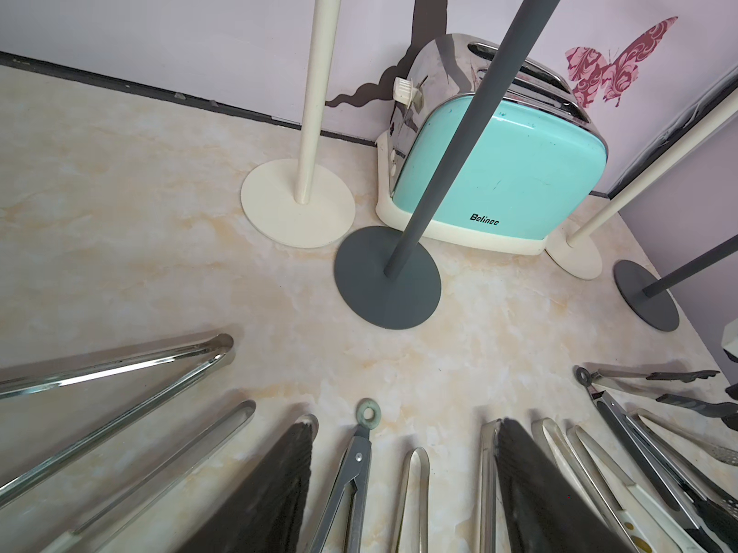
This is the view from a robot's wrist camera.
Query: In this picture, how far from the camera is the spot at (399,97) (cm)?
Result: 34.2
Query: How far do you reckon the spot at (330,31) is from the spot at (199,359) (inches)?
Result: 11.0
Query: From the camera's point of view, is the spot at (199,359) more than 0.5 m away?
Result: No
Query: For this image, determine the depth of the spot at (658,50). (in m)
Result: 0.471
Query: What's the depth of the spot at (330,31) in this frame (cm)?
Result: 24.3
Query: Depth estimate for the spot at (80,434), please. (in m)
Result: 0.246
